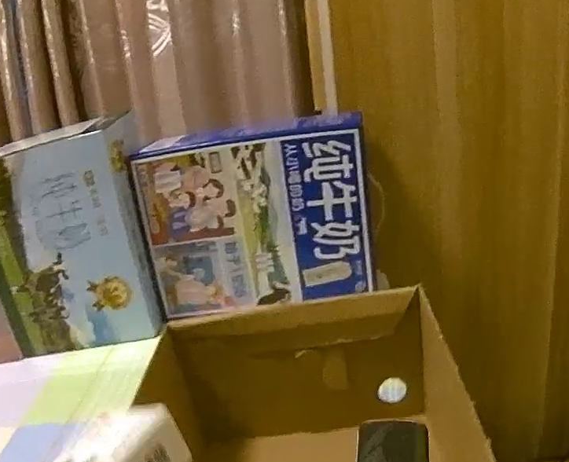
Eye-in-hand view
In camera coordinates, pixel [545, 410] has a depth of 0.896 m.
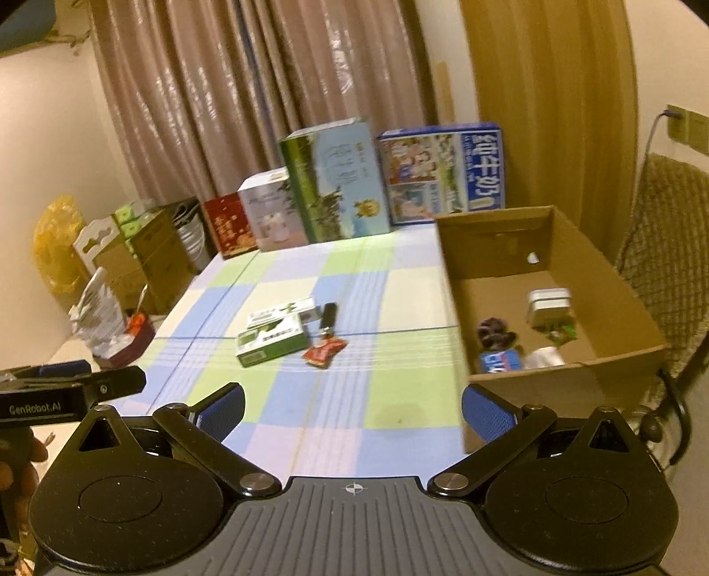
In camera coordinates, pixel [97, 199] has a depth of 1.524 m.
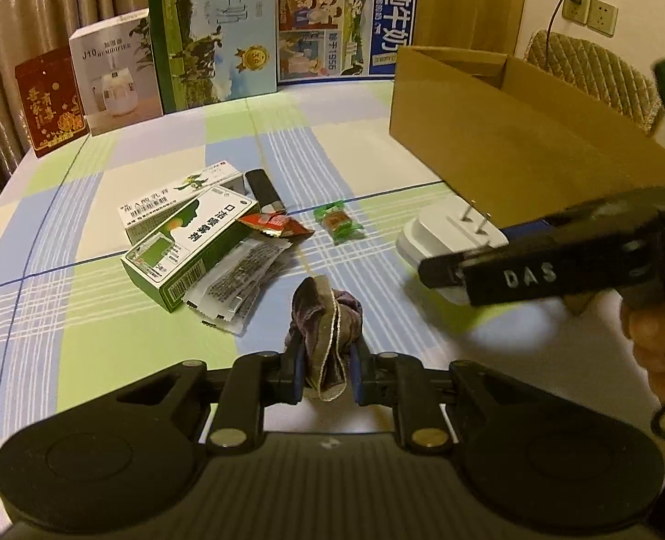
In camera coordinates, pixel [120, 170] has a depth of 0.374 m.
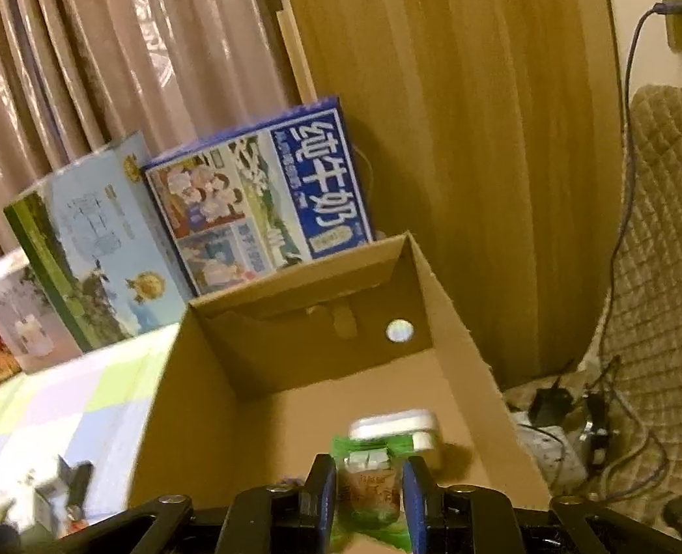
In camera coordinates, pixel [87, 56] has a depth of 1.301 m.
